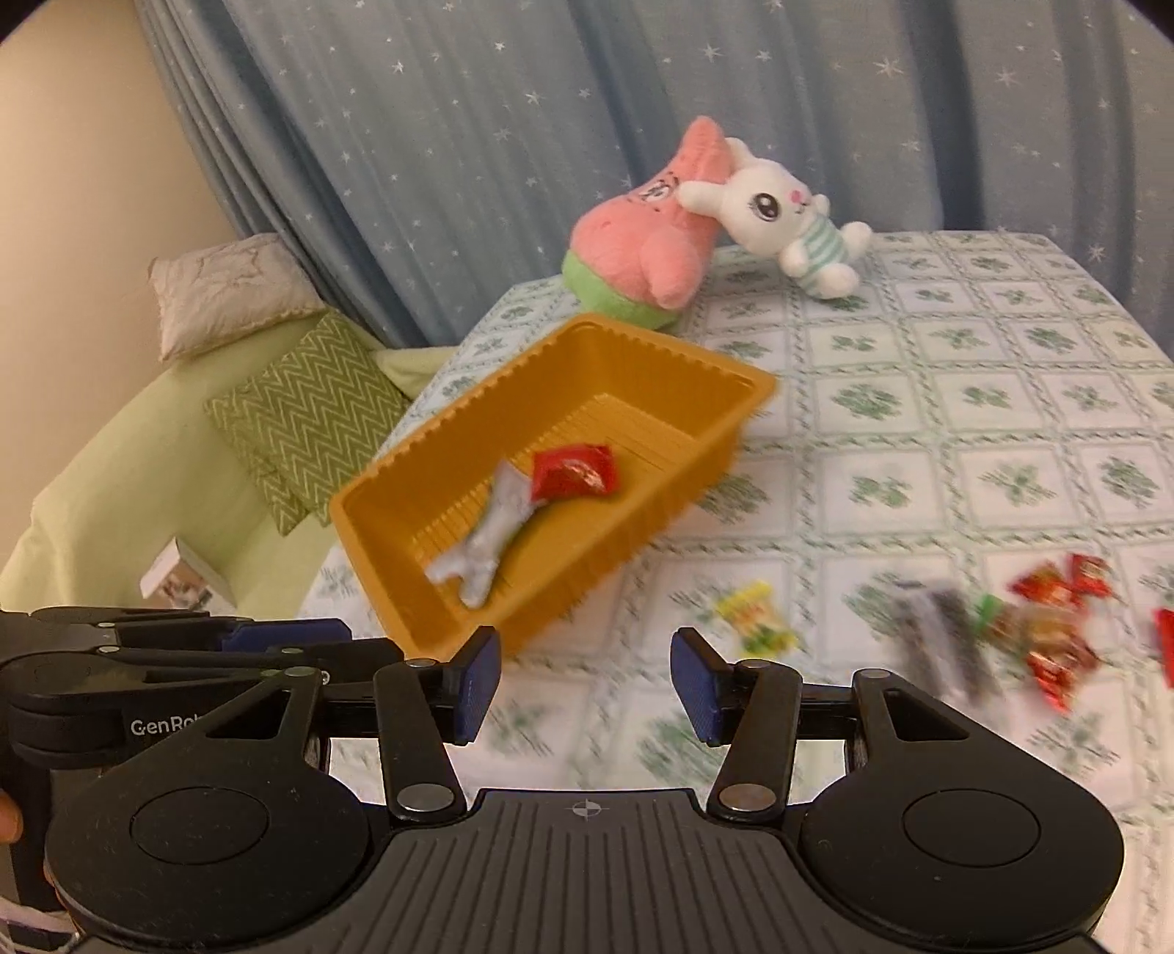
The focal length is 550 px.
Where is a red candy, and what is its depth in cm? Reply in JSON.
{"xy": [577, 468], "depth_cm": 37.7}
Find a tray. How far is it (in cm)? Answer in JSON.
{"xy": [670, 405], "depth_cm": 40.8}
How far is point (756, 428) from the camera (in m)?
0.39
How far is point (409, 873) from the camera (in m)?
0.04
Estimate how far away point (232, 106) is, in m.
0.86
